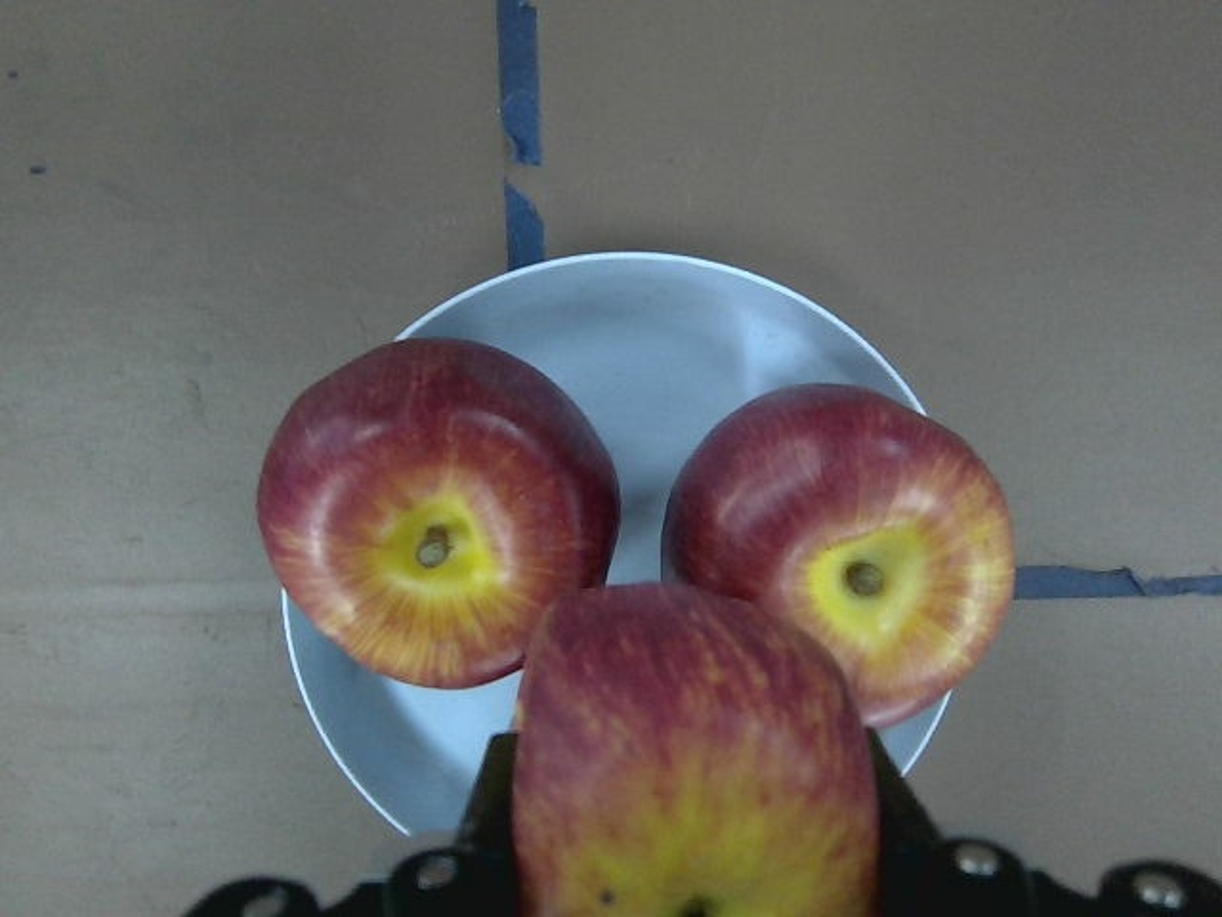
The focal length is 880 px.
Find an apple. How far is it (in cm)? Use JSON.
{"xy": [440, 488], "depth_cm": 17.3}
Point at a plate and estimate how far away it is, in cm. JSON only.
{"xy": [659, 342], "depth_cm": 23.2}
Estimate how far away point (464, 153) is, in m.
0.229
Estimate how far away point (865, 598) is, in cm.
18.1
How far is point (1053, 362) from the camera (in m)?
0.241
